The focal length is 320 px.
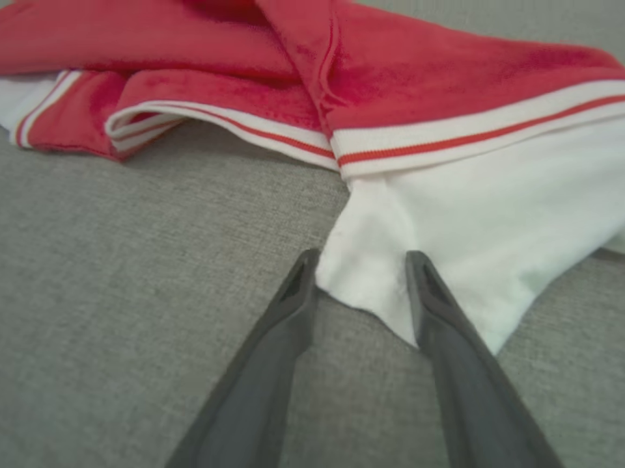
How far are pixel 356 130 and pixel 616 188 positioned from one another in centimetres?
8.2

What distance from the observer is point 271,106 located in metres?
0.130

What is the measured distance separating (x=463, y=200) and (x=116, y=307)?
0.112m

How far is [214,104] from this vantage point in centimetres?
12.8

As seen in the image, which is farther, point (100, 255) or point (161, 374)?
point (100, 255)

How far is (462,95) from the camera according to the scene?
10.8 centimetres

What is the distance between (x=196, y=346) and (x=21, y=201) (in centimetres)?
10.6

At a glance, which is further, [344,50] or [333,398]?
[344,50]

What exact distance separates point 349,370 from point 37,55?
212 mm

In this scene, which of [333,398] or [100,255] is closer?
[333,398]

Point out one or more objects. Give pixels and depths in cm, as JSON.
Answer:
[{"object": "white sleeve", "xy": [520, 195], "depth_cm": 8.9}]

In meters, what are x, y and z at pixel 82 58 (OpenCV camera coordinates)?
(-0.109, -0.083, 0.160)

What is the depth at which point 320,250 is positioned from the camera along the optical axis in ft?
0.337

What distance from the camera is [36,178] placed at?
0.481 feet

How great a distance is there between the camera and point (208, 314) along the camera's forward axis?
3.92 inches

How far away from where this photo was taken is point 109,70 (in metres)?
0.158

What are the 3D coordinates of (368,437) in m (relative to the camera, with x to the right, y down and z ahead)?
(0.013, 0.049, 0.076)

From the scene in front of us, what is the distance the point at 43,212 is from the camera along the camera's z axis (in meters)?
0.134
